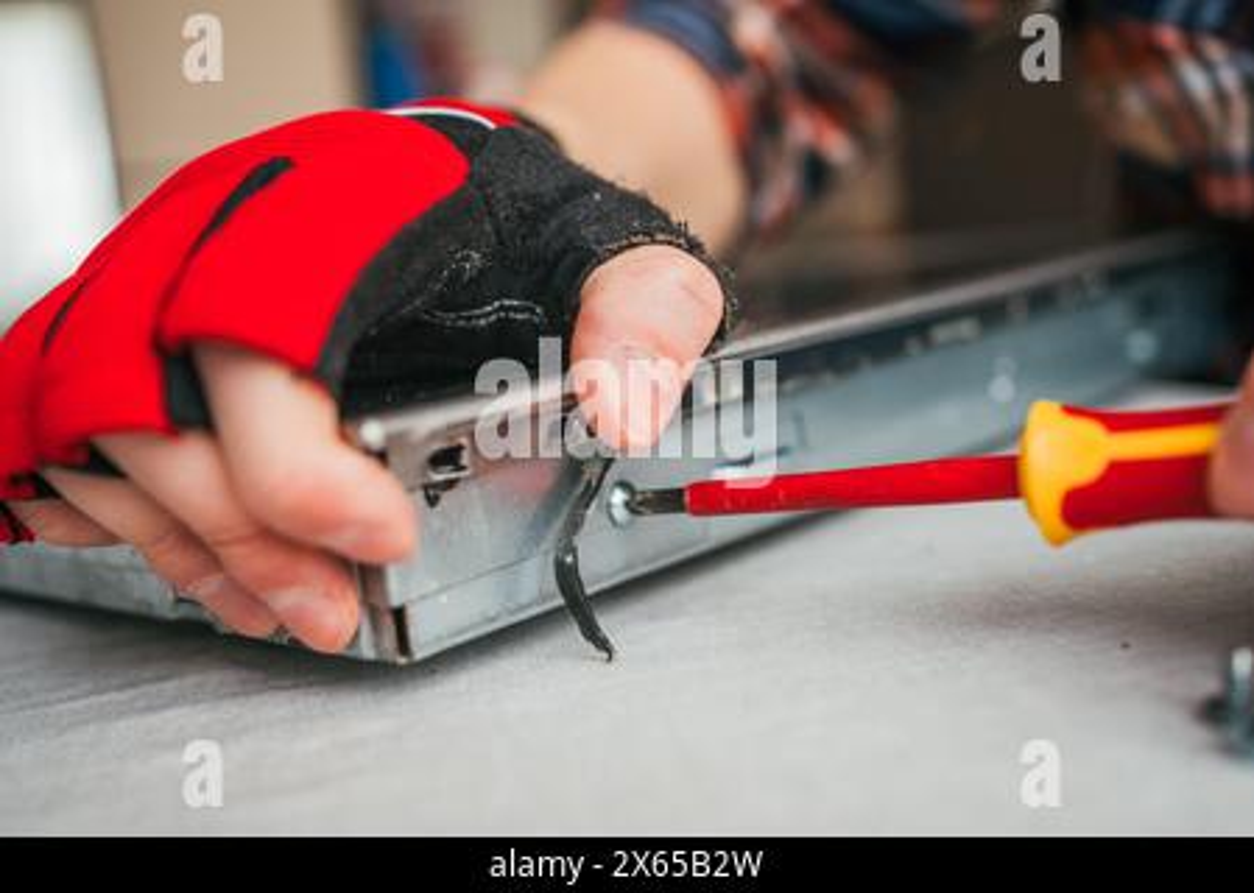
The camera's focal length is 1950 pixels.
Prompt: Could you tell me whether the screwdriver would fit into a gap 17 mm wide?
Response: No.

